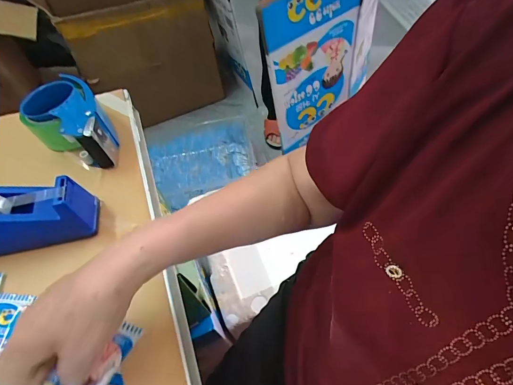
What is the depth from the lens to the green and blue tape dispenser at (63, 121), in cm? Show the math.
Opposite edges: (51, 81), (106, 169)
Real size parallel to the image plane ≈ 15.0 cm
Apparent size = √((106 − 51)² + (169 − 81)²) = 104 px
Focal length ≈ 310 px
Distance from the camera = focal length × real size / apparent size = 310 × 15.0 / 104 = 44.7 cm
